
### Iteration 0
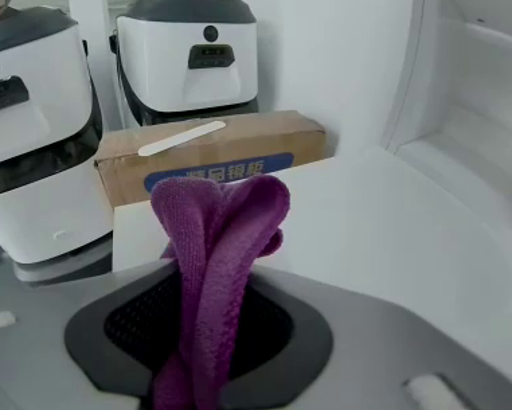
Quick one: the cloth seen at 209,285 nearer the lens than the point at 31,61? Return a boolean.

True


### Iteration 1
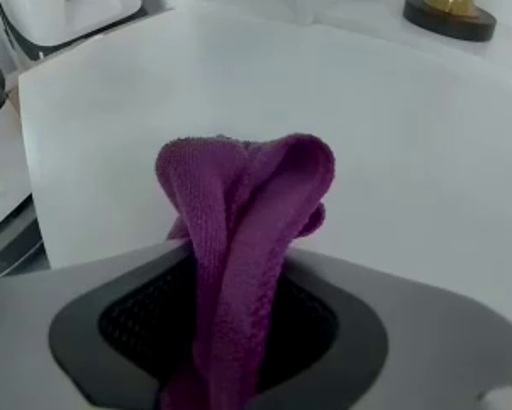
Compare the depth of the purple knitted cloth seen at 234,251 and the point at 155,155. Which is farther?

I'd go with the point at 155,155.

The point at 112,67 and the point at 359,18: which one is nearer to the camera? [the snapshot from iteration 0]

The point at 359,18 is nearer the lens.


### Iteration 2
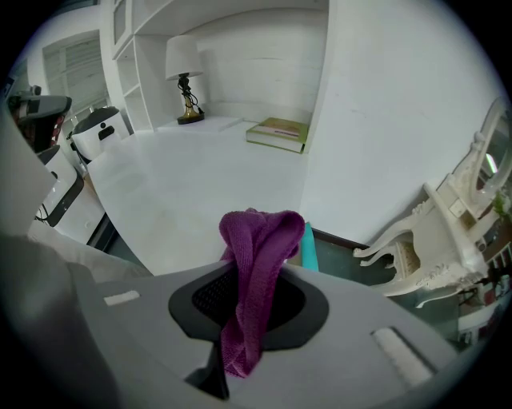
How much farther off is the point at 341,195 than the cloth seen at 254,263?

Just about 51.5cm.

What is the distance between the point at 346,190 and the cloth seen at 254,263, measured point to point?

Estimated: 70.3cm.

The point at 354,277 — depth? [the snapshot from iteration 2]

Looks like 69.3cm.

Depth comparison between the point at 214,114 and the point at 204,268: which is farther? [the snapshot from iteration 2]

The farther one is the point at 214,114.

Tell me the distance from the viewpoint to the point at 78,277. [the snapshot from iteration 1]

Close to 7.4cm.

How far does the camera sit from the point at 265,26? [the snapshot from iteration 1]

I'd estimate 30.1cm.

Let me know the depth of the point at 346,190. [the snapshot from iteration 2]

I'd say 56.5cm.

